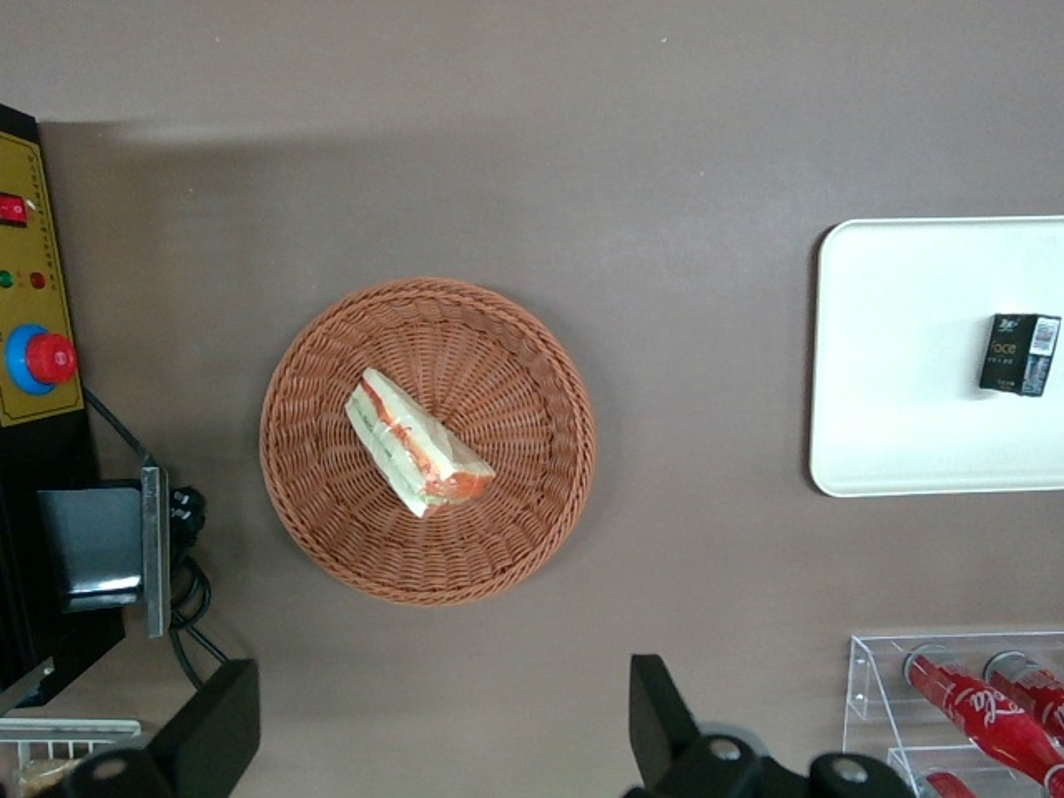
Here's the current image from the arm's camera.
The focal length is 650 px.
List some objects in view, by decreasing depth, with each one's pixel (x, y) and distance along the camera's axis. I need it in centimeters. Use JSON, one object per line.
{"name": "clear plastic bin", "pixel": [886, 719], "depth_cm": 68.0}
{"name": "white plastic basket", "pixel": [32, 738], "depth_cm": 65.0}
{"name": "white rectangular tray", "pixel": [906, 308], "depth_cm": 61.4}
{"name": "round brown wicker basket", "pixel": [481, 363], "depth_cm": 59.9}
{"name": "small black box", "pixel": [1019, 351], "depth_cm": 58.8}
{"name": "yellow black control box", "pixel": [39, 378], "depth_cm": 52.4}
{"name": "wrapped sandwich", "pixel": [429, 467], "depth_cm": 50.0}

